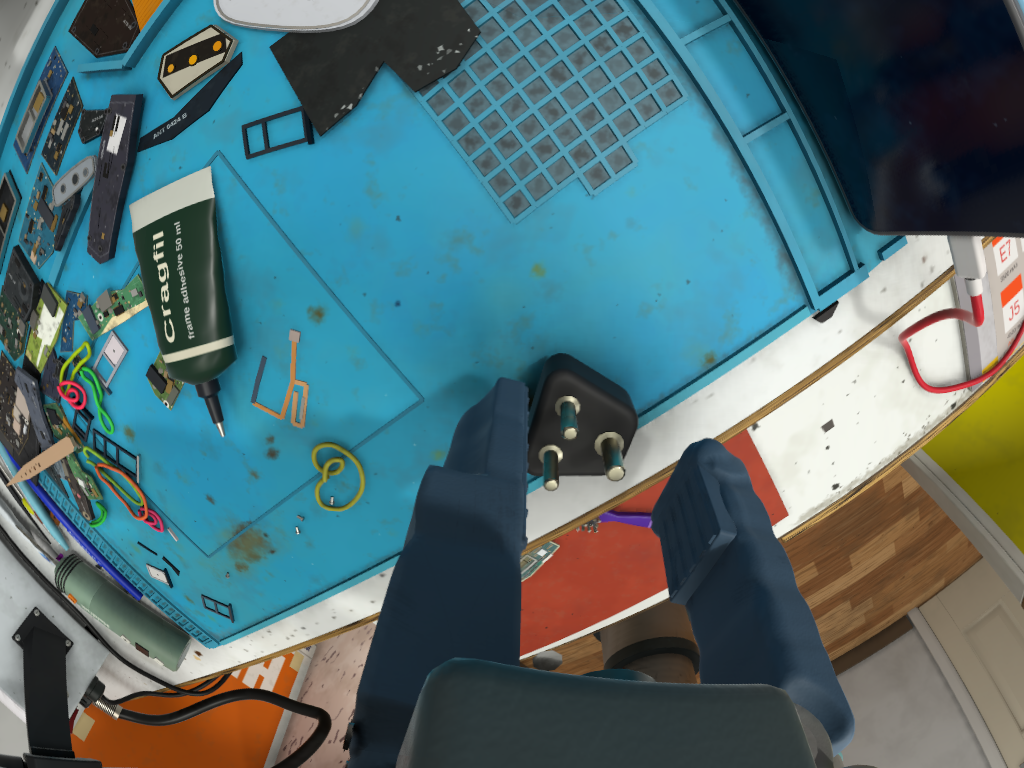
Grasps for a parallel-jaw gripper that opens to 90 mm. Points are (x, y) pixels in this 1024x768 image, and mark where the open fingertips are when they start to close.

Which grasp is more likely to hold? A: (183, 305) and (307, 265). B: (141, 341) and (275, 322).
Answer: B

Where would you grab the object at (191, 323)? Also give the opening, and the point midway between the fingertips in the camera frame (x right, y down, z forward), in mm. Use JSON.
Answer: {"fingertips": [[148, 327], [256, 299]], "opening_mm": 59, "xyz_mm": [-119, -26, 153]}

